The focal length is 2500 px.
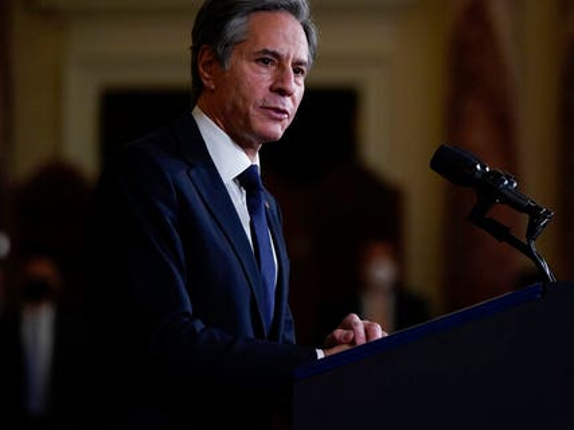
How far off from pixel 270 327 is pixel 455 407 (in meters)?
0.88

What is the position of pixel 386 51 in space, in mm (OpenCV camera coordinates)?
(717, -1177, 17976)

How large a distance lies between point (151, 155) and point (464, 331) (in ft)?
2.83

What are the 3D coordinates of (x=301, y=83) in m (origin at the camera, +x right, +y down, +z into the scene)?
(0.03, -0.23, 4.44)

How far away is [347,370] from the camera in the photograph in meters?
3.59

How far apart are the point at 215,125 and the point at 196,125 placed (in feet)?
0.11

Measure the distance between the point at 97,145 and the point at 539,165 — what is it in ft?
12.0

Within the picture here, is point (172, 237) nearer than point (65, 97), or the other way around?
point (172, 237)

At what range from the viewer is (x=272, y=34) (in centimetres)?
434

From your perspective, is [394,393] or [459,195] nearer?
[394,393]

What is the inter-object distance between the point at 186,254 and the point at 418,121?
1387 cm

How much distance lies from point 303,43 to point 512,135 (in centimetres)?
1243

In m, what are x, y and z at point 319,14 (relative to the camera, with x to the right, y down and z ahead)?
(0.23, -1.44, 17.92)

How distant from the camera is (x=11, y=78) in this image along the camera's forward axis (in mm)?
19046

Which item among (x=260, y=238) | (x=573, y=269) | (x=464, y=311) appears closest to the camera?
(x=464, y=311)

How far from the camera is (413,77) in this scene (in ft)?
58.8

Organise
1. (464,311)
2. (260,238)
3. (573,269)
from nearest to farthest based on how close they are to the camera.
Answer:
(464,311)
(260,238)
(573,269)

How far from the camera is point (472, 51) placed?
16.9 m

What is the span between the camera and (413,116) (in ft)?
58.7

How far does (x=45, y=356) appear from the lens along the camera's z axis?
14990 millimetres

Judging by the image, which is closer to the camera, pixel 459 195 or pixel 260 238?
pixel 260 238

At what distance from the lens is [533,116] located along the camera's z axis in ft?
56.2

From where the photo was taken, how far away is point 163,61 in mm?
18686
